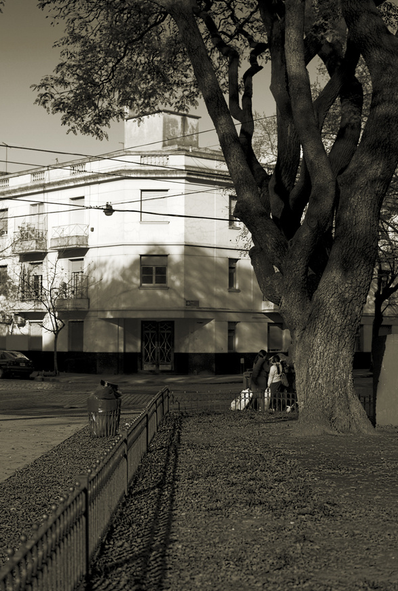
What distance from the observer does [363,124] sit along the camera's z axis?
2459 centimetres

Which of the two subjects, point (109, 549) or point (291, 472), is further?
point (291, 472)

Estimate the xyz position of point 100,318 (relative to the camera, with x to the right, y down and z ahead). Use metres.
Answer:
(-5.23, 1.25, 40.94)

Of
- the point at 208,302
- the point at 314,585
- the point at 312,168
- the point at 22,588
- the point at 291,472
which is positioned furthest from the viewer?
the point at 208,302

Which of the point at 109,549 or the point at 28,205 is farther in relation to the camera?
the point at 28,205

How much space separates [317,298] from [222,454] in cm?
320

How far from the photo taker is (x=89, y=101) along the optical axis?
17.4 metres

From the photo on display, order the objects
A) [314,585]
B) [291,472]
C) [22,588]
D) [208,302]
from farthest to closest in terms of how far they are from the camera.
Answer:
[208,302] > [291,472] > [314,585] > [22,588]

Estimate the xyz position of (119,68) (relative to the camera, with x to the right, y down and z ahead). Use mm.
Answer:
(-1853, -5303, 17865)

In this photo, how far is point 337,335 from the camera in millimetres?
12374

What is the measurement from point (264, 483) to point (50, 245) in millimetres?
36212

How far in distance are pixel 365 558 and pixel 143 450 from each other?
17.8 feet

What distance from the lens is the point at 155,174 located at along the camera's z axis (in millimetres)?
39694

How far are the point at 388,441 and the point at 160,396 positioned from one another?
450cm

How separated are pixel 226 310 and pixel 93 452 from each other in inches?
1125

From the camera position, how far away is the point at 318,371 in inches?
489

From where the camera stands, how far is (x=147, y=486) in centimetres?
904

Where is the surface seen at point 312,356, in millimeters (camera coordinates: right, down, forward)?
(1840, 999, 12501)

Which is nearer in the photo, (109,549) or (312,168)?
(109,549)

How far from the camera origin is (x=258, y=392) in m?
17.3

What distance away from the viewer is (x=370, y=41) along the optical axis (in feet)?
40.2

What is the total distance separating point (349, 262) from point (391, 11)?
738cm

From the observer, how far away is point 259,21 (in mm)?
17220
